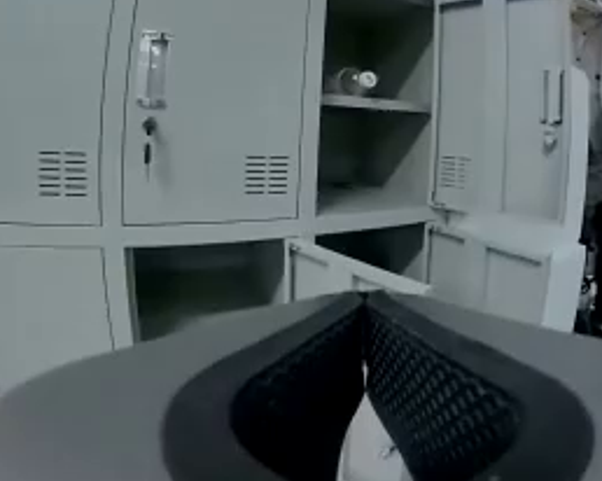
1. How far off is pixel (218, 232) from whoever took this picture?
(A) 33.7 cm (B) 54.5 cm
(B) 54.5 cm
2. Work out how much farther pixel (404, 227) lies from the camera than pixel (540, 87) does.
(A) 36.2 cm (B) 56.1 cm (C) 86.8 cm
(A) 36.2 cm
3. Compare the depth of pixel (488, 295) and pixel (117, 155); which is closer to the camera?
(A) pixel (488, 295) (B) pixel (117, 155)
(B) pixel (117, 155)
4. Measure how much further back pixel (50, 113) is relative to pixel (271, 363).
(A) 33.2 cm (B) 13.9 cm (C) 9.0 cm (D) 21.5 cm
(A) 33.2 cm
